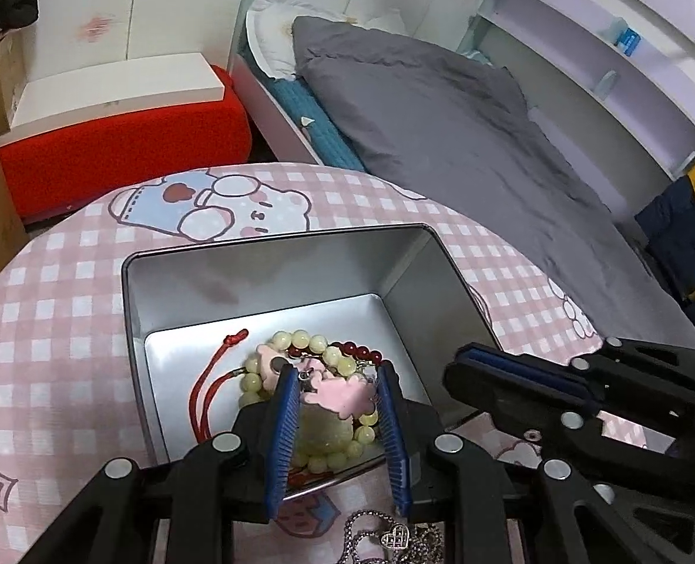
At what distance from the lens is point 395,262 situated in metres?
0.197

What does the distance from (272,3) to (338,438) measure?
1291mm

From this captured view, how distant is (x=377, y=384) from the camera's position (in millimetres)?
119

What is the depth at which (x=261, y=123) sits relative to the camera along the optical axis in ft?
3.263

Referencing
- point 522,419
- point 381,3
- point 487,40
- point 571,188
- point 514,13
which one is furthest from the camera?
point 487,40

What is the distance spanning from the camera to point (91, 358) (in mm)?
143

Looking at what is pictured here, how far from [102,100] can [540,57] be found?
172.9 cm

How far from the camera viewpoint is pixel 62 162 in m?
0.694

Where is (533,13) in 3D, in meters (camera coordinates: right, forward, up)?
(0.868, 1.165, 1.235)

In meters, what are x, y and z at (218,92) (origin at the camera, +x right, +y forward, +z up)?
(-0.363, 0.886, 0.541)

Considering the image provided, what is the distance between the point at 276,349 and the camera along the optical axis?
170 millimetres

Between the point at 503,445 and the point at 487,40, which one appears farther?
the point at 487,40

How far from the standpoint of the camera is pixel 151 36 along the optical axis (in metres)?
0.844

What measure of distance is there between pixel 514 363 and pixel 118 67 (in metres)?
1.255

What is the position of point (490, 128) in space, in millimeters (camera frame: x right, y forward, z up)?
(457, 1020, 486)

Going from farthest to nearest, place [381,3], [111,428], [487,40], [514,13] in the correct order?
1. [487,40]
2. [514,13]
3. [381,3]
4. [111,428]

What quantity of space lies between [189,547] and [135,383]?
0.197ft

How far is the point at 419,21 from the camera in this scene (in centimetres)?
129.0

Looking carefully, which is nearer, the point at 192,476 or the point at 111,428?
the point at 192,476

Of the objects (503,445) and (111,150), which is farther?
(111,150)

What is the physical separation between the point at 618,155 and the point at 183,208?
1578 millimetres

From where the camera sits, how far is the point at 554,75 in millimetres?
1250

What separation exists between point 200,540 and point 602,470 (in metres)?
0.101
